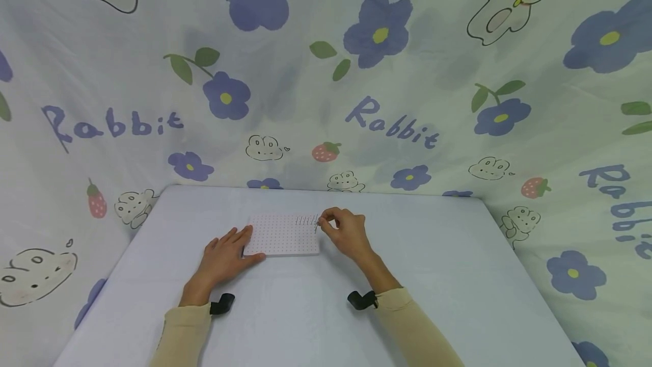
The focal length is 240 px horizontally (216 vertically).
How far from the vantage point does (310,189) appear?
2.443 feet

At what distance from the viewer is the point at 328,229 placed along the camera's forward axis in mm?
495

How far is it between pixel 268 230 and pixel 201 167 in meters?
0.266

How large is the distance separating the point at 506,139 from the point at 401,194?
332mm

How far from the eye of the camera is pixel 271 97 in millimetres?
496

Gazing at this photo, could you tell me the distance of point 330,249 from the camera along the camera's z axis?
1.977 ft

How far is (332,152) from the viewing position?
2.068 ft

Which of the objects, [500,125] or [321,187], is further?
[321,187]

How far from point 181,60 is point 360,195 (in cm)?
58.2

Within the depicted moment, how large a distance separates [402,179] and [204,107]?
0.559m

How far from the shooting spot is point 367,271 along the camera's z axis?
17.85 inches

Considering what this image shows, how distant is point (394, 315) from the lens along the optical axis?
1.361 ft

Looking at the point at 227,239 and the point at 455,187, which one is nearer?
the point at 227,239

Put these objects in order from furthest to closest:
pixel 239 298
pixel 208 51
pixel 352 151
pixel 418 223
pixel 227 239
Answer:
pixel 418 223 → pixel 352 151 → pixel 227 239 → pixel 239 298 → pixel 208 51

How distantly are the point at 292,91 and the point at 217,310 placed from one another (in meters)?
0.504

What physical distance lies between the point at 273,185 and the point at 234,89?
0.339 metres

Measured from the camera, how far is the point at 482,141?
611mm

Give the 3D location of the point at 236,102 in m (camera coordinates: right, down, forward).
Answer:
(-0.201, -0.179, 0.476)

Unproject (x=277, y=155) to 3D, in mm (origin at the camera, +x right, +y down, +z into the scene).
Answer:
(-154, -81, 618)

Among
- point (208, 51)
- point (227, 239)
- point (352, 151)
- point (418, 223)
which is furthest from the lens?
point (418, 223)

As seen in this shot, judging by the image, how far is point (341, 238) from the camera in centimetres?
47.5

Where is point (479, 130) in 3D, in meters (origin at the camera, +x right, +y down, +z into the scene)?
(0.354, -0.145, 0.586)

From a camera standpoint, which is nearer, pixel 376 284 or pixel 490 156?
pixel 376 284
